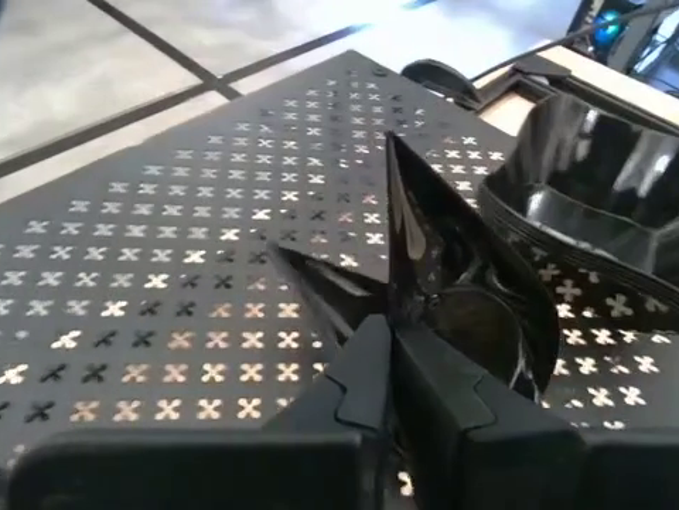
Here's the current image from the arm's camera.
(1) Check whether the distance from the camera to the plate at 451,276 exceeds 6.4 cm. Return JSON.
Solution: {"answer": true}
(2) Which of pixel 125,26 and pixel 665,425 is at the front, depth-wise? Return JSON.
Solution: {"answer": "pixel 665,425"}
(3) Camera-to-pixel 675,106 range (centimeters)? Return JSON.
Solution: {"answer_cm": 57.4}
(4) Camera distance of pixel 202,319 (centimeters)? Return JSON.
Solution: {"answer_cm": 14.6}
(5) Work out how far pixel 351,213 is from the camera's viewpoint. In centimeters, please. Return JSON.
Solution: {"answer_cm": 18.5}
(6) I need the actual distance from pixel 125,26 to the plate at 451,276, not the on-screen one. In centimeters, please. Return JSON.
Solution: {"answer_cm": 266.2}
